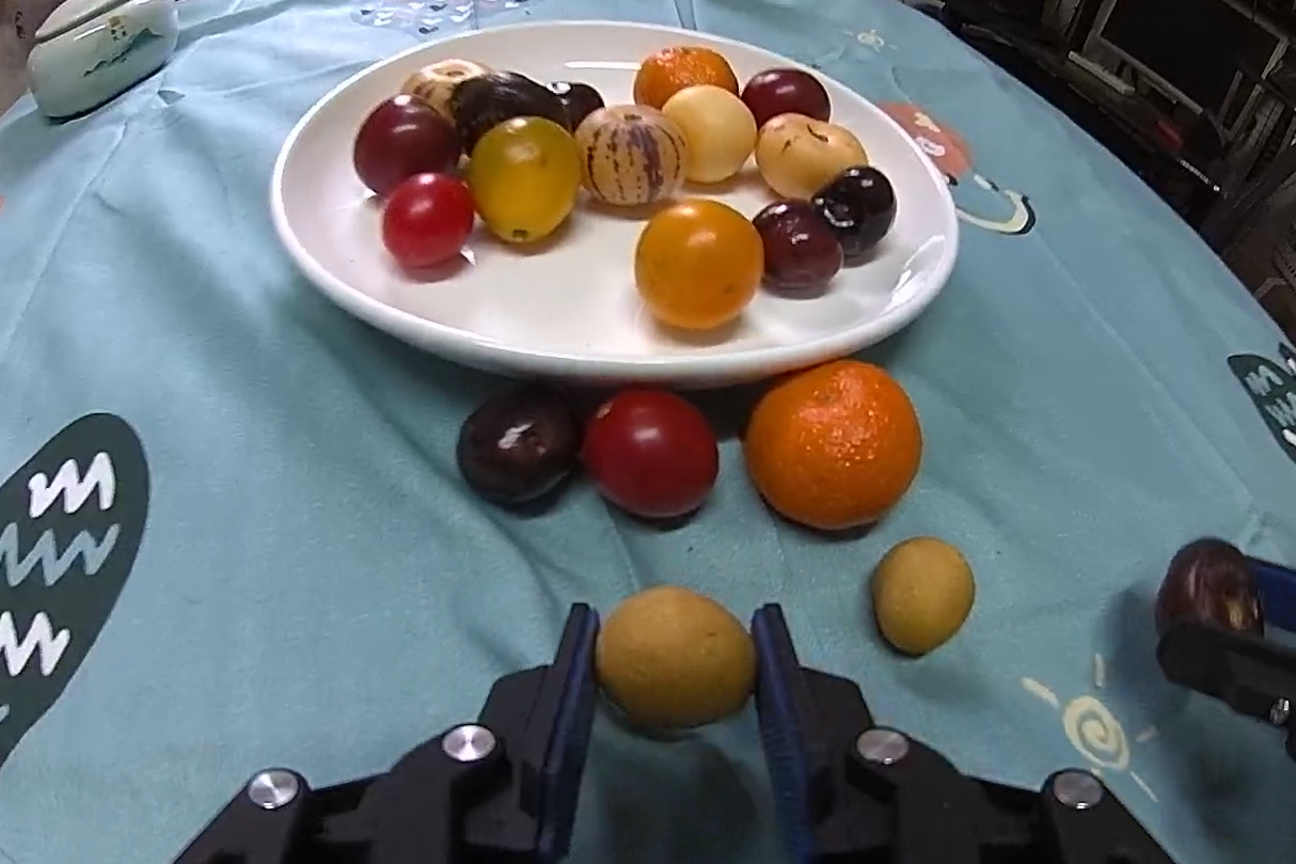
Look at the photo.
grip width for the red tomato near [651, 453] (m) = 0.032
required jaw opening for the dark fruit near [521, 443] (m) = 0.030
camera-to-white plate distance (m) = 0.196
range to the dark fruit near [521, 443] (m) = 0.148
